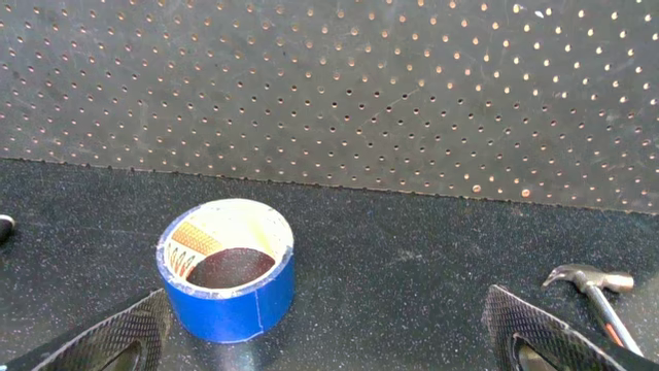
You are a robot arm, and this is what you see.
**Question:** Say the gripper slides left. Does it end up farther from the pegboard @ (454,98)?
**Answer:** Yes.

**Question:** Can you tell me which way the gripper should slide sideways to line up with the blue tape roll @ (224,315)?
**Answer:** left

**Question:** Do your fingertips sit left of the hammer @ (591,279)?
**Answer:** Yes.

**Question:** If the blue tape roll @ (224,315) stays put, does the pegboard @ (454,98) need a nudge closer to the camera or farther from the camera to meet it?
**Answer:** closer

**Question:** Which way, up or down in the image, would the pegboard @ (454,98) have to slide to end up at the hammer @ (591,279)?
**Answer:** down

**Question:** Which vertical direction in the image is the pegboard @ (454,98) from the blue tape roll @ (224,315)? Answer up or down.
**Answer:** up

